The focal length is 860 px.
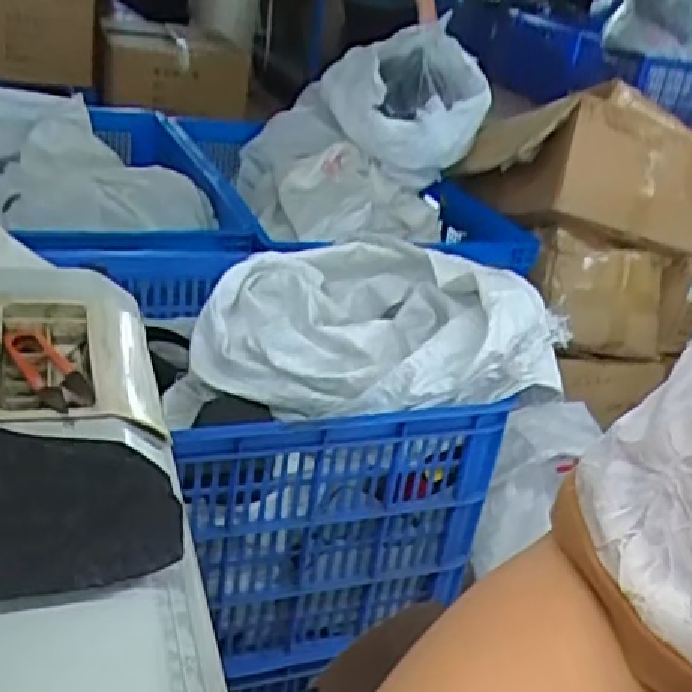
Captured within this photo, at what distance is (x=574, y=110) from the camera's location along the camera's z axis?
1582 millimetres

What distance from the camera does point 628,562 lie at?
27.8 centimetres

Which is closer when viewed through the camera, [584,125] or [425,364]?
[425,364]

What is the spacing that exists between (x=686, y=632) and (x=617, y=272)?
1452 millimetres

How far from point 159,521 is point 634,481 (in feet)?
0.683

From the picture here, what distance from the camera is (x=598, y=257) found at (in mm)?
1645

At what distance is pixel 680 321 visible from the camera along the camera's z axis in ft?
5.786

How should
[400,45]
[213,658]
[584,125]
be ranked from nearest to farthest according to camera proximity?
[213,658], [584,125], [400,45]

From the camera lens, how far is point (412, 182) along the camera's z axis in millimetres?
1698

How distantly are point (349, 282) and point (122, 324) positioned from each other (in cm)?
43.0

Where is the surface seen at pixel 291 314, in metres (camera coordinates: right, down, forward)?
(-0.053, -0.031, 0.838)

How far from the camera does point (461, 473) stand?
85.5 centimetres

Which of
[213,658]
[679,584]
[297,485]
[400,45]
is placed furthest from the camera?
[400,45]

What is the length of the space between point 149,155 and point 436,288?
1039mm

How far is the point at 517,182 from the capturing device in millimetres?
1596

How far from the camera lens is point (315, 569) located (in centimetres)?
84.3

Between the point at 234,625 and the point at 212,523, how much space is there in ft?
0.441

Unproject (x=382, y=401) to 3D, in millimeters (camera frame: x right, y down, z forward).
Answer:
(33, 51, 794)

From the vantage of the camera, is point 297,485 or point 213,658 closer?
point 213,658

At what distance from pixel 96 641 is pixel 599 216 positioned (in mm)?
1359

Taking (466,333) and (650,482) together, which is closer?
(650,482)

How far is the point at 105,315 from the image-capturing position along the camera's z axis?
0.557m

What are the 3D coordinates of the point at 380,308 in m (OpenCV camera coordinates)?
(0.038, -0.041, 0.939)
